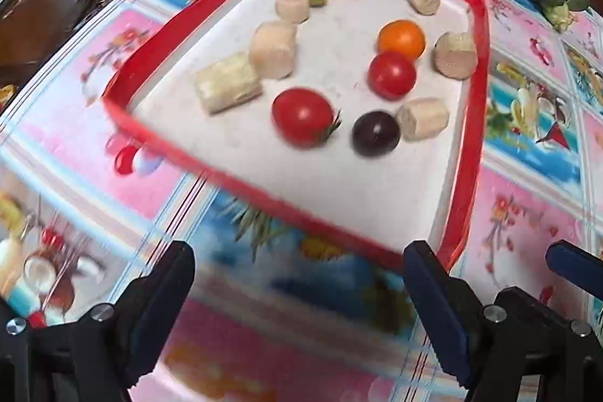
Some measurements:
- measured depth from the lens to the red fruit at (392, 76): 19.3cm
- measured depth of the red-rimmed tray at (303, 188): 17.3cm
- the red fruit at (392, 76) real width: 3.0cm
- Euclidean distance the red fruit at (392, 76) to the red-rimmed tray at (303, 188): 8.8cm
